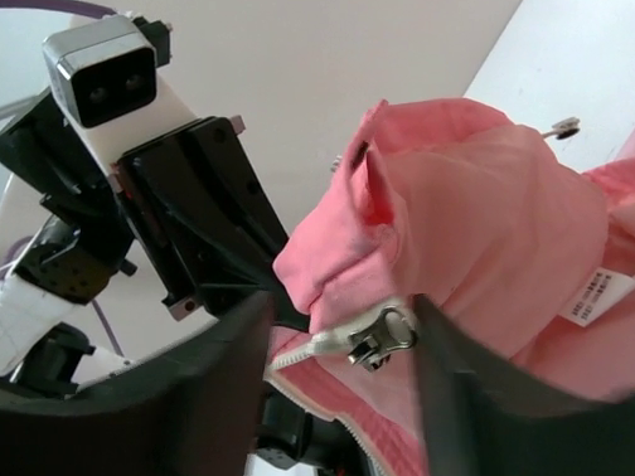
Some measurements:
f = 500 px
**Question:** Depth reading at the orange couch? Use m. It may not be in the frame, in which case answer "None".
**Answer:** None

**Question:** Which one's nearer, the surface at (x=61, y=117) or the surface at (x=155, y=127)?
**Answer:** the surface at (x=155, y=127)

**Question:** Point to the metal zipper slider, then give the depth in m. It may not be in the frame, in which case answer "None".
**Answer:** (x=379, y=334), 0.140m

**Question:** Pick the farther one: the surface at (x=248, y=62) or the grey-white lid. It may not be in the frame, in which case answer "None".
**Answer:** None

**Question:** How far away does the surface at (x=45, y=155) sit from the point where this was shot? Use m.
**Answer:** about 0.312m

